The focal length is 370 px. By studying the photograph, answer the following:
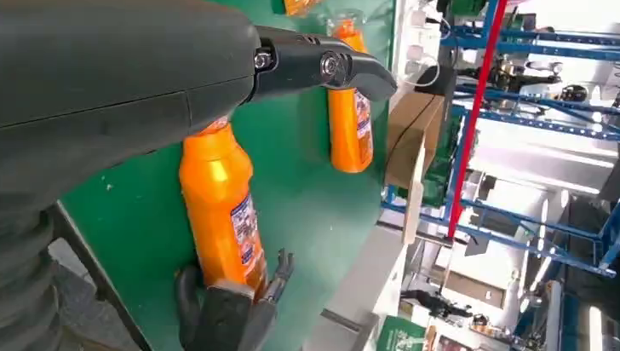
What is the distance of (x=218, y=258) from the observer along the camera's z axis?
400mm

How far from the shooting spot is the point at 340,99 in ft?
2.045

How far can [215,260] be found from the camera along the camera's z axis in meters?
0.401

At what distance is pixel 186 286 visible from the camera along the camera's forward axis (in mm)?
418

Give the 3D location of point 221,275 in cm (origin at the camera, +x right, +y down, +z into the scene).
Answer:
(-10.0, 11.3, 40.8)

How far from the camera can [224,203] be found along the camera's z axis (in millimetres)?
371

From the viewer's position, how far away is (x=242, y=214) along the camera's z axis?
398 mm

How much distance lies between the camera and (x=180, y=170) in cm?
37.0

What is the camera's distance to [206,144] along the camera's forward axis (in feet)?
1.159

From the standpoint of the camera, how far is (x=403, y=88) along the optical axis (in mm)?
1031
